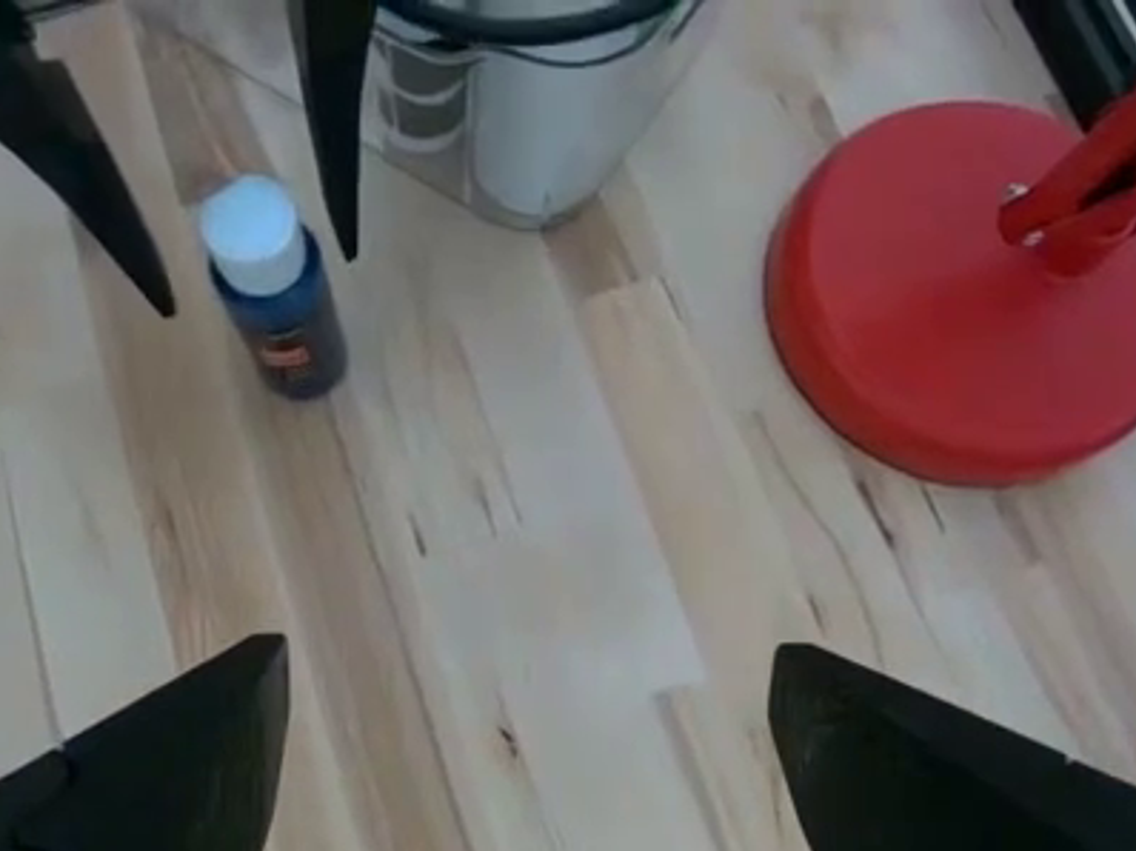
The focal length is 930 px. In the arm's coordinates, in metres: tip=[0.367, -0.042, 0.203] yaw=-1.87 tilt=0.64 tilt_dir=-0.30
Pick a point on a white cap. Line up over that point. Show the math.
White cap: at (255, 241)
Where the gripper would land: (478, 745)
Error right in the image ≈ -0.064 m
Error up in the image ≈ 0.129 m
Image right, in the arm's axes = (cos(yaw), sin(yaw)) = (cos(-1.87), sin(-1.87)) = (-0.295, -0.956)
Image up, in the arm's axes = (-sin(yaw), cos(yaw)) = (0.956, -0.295)
Move = error right × image right + error up × image up = -0.064 × (-0.295, -0.956) + 0.129 × (0.956, -0.295) = (0.142, 0.023) m
New position = tip + move = (0.367, -0.042) + (0.142, 0.023) = (0.509, -0.019) m
Length of the move = √(0.142² + 0.023²) = 0.144 m
Lined up already (within 0.02 m)? 0.144 ≥ 0.02, so no
